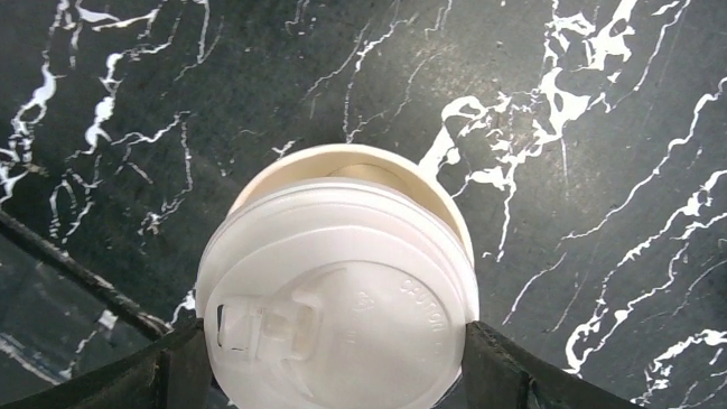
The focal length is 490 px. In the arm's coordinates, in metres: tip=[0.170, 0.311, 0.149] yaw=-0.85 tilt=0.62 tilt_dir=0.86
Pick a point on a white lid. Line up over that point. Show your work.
White lid: pixel (338, 297)
Going straight down, the gripper lands at: (335, 331)
Gap right in the picture ≈ 0.002 m
Gap up in the picture ≈ 0.014 m
Picture right, in the arm's axes = (cos(yaw), sin(yaw)) = (cos(-0.85), sin(-0.85)) = (0.660, -0.751)
Picture up, in the arm's axes = (-sin(yaw), cos(yaw)) = (0.751, 0.660)
Move = gap right · picture right + gap up · picture up = 0.002 · (0.660, -0.751) + 0.014 · (0.751, 0.660) = (0.012, 0.008) m
Target = tip + move = (0.170, 0.311) + (0.012, 0.008) = (0.182, 0.319) m
Length of the move = √(0.012² + 0.008²) = 0.014 m
Lined up already (within 0.02 m)? 0.014 < 0.02, so yes
